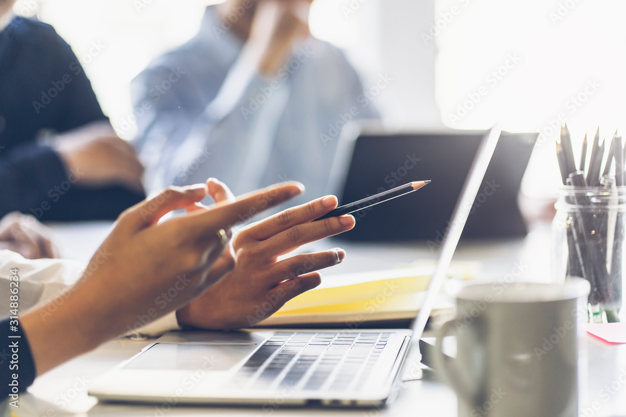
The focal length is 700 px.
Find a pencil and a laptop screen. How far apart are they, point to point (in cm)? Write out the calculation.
Pencil: pixel (375, 199), depth ~ 48.2 cm
Laptop screen: pixel (456, 228), depth ~ 52.7 cm
Gap in the image plane ~ 6.7 cm
Depth gap = 52.7 - 48.2 = 4.5 cm
Total distance = sqrt(gap in the image plane**2 + depth gap**2) = sqrt(6.7**2 + 4.5**2) = 8.1 cm
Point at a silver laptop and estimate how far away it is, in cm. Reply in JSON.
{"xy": [289, 349], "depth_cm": 52.3}
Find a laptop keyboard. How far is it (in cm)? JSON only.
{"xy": [312, 362], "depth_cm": 49.1}
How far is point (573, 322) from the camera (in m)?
0.405
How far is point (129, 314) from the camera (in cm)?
45.4
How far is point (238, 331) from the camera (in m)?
0.588
